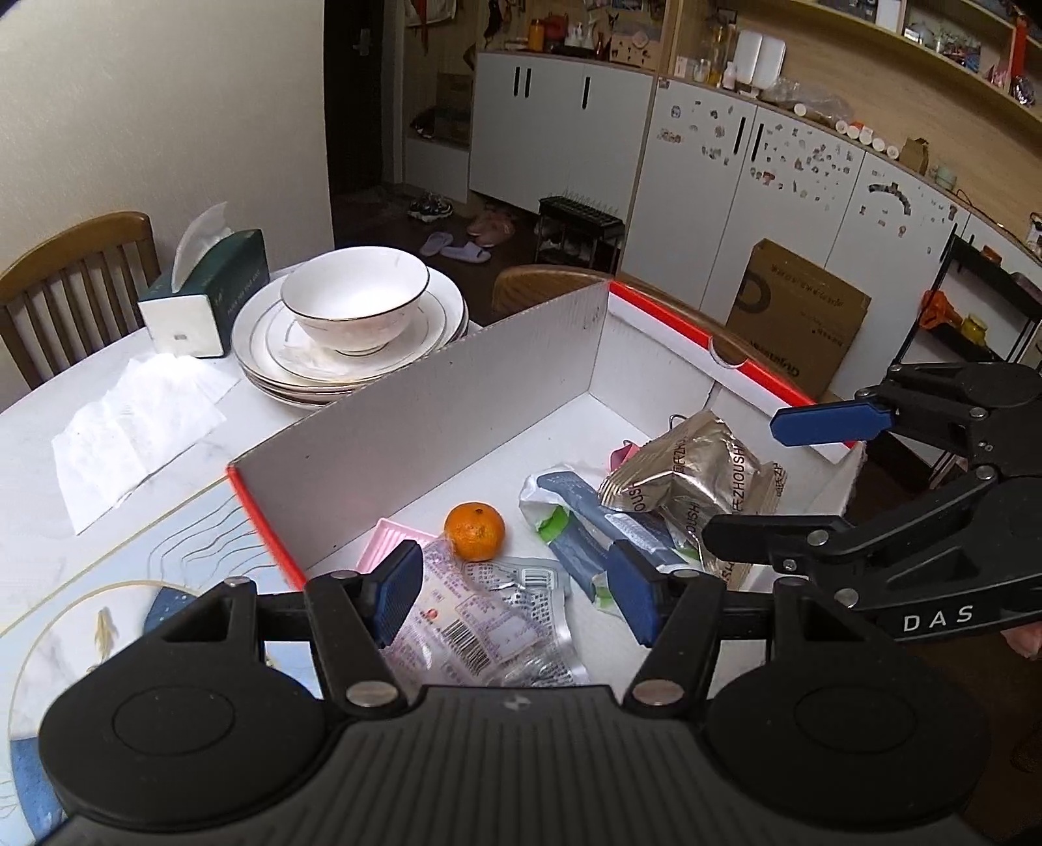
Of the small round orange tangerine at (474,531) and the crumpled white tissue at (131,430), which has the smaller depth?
It looks like the small round orange tangerine is nearer.

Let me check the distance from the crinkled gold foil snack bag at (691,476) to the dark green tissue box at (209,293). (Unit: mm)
Around 416 mm.

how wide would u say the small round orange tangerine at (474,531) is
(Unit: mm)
Probably around 37 mm.

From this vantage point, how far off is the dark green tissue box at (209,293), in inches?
It's about 14.4 in away.

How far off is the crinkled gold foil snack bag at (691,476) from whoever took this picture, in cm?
The crinkled gold foil snack bag at (691,476) sits about 24.0 cm away.

